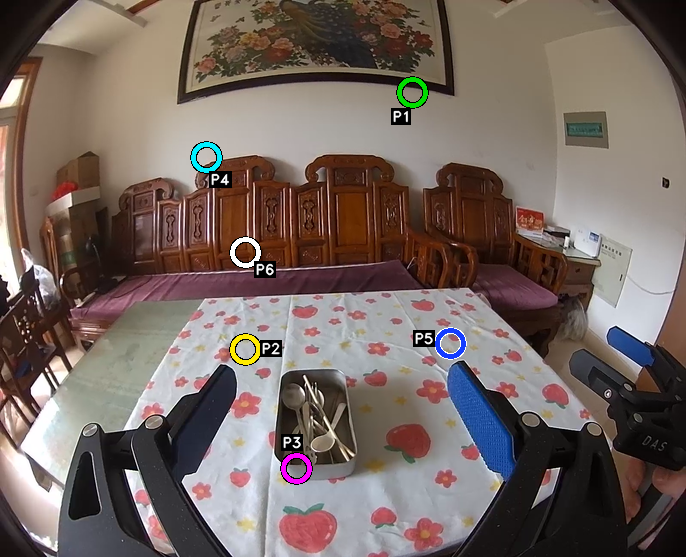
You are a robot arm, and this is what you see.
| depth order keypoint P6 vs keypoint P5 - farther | Keypoint P6 |
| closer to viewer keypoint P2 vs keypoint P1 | Keypoint P2 |
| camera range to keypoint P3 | 0.3 m |
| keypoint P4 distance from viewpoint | 1.3 m |
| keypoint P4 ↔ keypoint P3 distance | 1.7 m |
